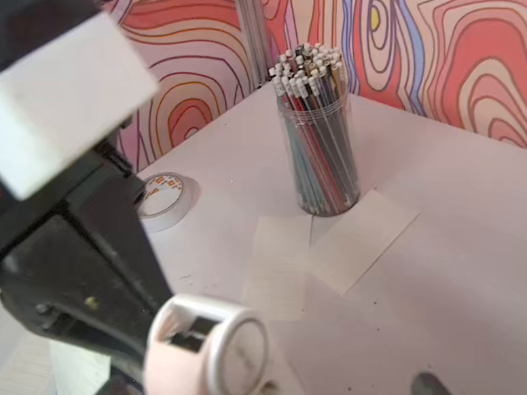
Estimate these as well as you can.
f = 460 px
Prompt: In the real world, how long is the pencil jar?
Response: 0.202 m, roughly.

Prompt: Estimate the pencil jar's real width, not how big it looks in the image.
Response: About 0.074 m across.

Prompt: Any idea how wide the pen cup is?
Response: 0.073 m

